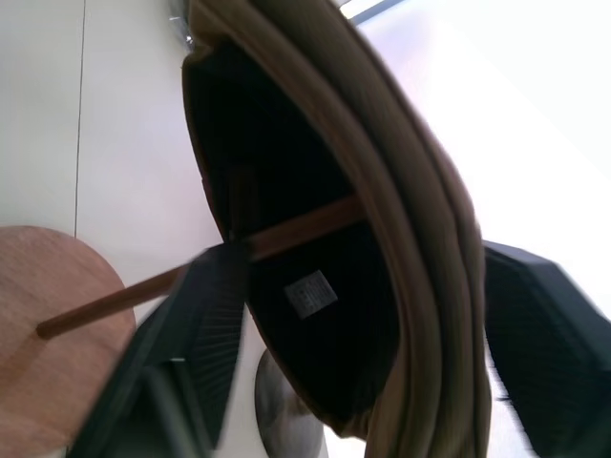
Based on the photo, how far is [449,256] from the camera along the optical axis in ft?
0.210

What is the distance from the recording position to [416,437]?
2.85 inches

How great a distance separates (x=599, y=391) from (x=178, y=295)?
0.071 m

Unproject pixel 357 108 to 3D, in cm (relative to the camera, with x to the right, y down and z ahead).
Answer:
(1.0, -2.1, 6.5)

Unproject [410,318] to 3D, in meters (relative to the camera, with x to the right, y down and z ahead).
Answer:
(0.020, 0.016, 0.067)

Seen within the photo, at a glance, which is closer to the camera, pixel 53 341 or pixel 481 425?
pixel 481 425

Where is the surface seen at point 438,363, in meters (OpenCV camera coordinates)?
(0.025, 0.024, 0.068)

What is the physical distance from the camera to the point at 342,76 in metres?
0.065

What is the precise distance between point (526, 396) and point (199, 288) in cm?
6.4

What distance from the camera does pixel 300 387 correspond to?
0.468 ft

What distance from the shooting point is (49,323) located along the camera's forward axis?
19.7 centimetres

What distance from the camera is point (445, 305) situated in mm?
66

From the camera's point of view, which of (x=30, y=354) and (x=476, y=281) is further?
(x=30, y=354)

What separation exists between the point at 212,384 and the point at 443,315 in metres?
0.043

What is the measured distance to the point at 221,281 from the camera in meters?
0.077

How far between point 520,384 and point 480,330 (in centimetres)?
1.4

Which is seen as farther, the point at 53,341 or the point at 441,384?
the point at 53,341

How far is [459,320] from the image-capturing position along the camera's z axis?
0.216ft

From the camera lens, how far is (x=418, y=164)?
0.207 feet

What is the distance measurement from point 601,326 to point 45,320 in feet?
0.782
